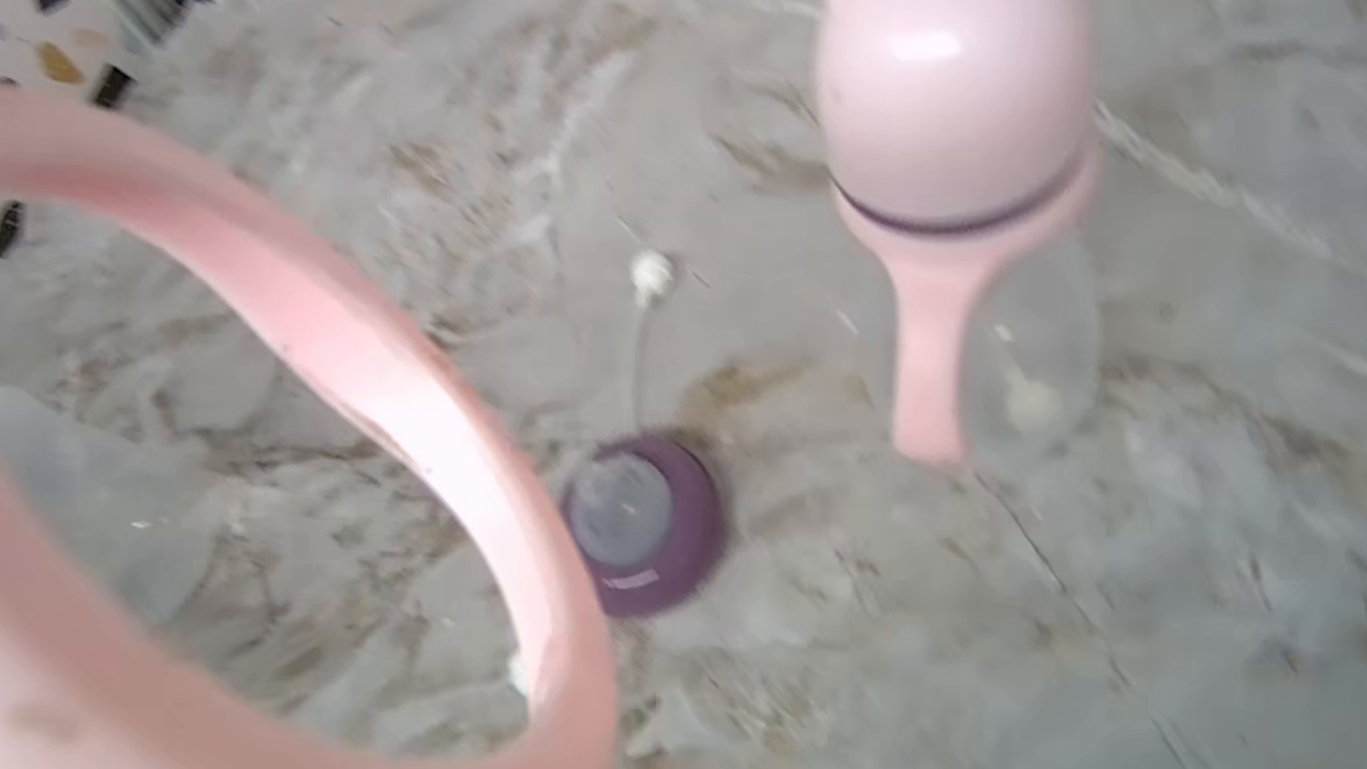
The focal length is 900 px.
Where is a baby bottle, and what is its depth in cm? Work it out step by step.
Location: (951, 67)
Edge pixels: (834, 188), (1097, 164)
Span in the image = sqrt((1097 - 834)^2 + (188 - 164)^2) = 264 px
Real span: about 6.5 cm
Distance = focal length * real span / span in the image = 900 * 6.5 / 264 = 22.2 cm
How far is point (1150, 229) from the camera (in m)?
0.35
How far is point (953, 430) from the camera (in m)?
0.24
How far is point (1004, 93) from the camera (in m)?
0.20
